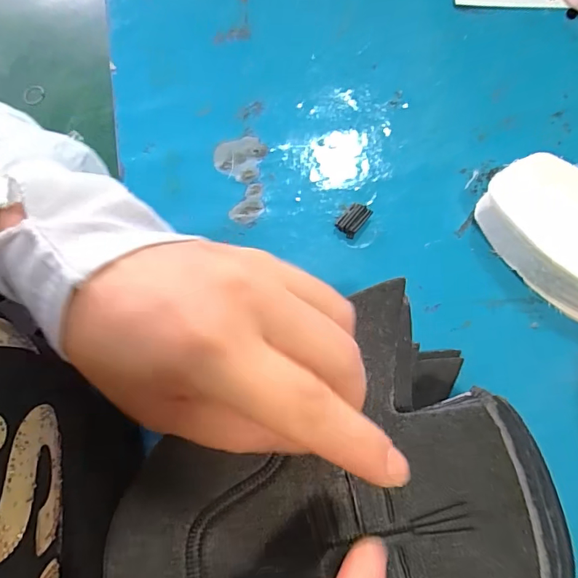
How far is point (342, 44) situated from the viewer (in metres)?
0.330

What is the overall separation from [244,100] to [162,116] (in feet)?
0.200

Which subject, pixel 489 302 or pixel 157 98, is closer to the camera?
pixel 489 302

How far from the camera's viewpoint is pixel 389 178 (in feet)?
1.013

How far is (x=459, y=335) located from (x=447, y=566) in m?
0.132

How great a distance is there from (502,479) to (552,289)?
127mm

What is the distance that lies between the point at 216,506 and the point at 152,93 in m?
0.282

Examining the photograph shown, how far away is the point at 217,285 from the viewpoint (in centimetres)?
15.2

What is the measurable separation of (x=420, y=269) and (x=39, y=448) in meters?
0.230

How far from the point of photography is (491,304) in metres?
0.285

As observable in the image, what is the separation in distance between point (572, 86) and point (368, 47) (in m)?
0.145

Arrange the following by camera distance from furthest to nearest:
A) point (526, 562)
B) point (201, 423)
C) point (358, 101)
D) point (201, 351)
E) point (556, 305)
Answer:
1. point (358, 101)
2. point (556, 305)
3. point (526, 562)
4. point (201, 423)
5. point (201, 351)

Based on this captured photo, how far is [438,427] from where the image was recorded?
0.202 meters

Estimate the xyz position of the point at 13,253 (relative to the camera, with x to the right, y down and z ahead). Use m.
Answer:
(-0.107, -0.014, 0.177)

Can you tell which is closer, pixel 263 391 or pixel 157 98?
pixel 263 391

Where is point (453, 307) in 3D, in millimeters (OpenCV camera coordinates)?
(103, 11, 285)

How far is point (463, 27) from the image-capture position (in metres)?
0.332

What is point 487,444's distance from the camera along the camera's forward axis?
201mm

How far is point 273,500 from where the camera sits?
196mm

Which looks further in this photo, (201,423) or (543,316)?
(543,316)

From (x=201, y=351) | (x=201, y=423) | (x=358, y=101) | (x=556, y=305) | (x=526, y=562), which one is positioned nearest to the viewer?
(x=201, y=351)

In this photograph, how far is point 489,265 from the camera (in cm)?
29.0

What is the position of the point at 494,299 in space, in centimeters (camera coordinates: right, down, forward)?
(12.9, 0.6, 28.5)
